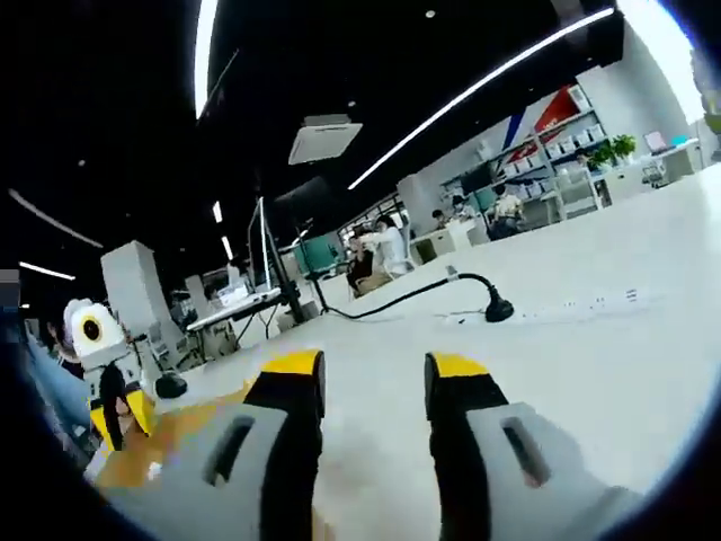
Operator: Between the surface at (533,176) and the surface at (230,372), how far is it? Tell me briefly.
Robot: Best guess: 203.3 inches.
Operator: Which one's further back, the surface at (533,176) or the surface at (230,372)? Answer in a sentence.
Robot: The surface at (533,176) is the farther one.
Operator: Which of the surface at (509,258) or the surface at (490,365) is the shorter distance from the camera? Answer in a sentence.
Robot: That would be the surface at (490,365).
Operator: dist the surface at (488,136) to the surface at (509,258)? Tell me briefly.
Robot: 204.5 inches
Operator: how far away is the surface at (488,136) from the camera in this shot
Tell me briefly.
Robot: 173.1 inches from the camera.
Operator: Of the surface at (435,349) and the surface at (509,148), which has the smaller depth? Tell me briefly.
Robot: the surface at (435,349)
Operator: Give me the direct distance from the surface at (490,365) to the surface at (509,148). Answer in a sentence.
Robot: They're about 208.5 inches apart.
